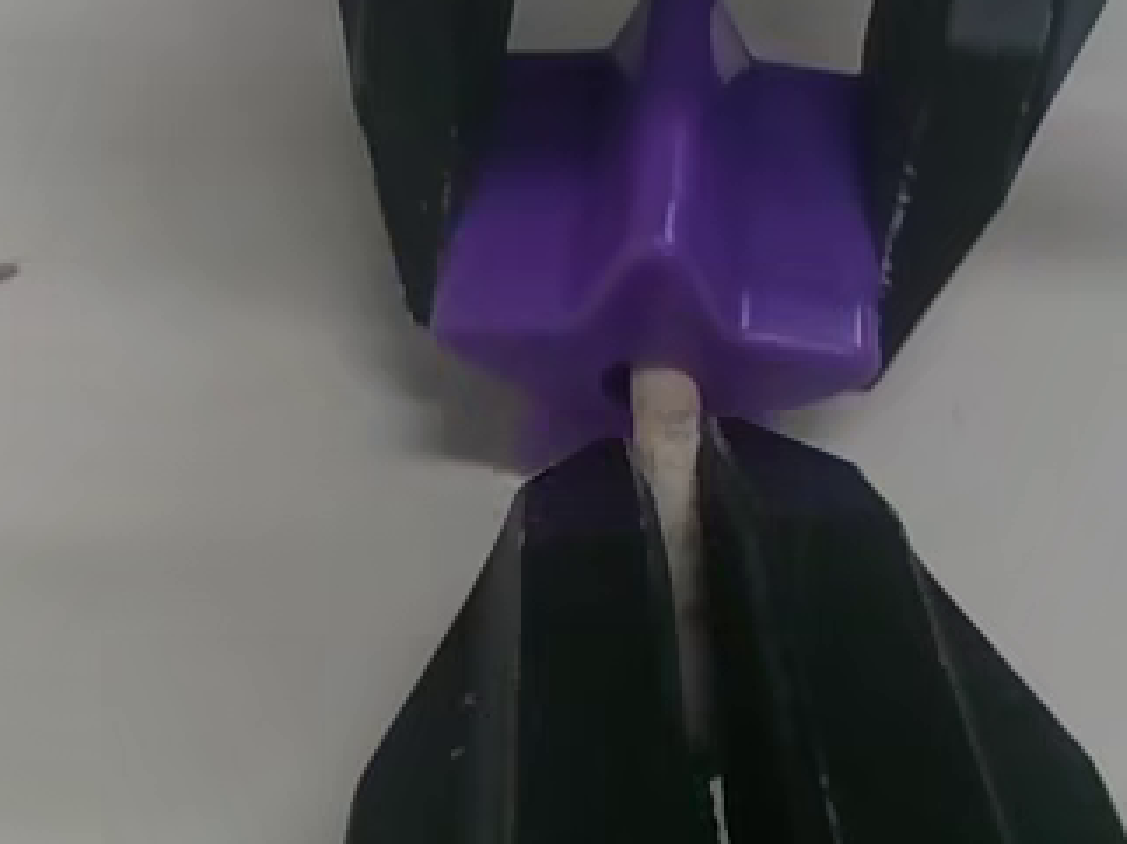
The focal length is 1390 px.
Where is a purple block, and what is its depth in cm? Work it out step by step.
Position in the image: (663, 215)
Opposite edges: (455, 229), (858, 181)
Size in pixels = sqrt((858 - 455)^2 + (229 - 181)^2) = 406 px
Real size ≈ 3.0 cm
Depth = focal length * real size / size in pixels = 1390 * 3.0 / 406 = 10.3 cm
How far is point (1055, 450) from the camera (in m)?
0.117
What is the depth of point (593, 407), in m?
0.104
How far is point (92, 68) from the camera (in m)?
0.136
